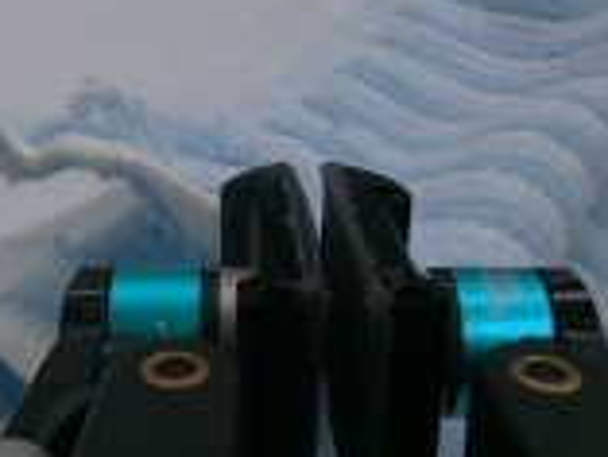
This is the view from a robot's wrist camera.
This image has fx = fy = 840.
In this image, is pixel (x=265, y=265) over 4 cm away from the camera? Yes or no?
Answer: yes
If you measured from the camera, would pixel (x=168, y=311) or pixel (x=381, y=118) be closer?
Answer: pixel (x=168, y=311)
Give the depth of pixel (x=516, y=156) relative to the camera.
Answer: 20.7 cm
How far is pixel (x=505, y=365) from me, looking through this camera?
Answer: 7.5 cm
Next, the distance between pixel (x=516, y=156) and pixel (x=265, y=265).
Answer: 13.4 cm
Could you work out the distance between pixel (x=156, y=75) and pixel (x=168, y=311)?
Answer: 16.1 cm
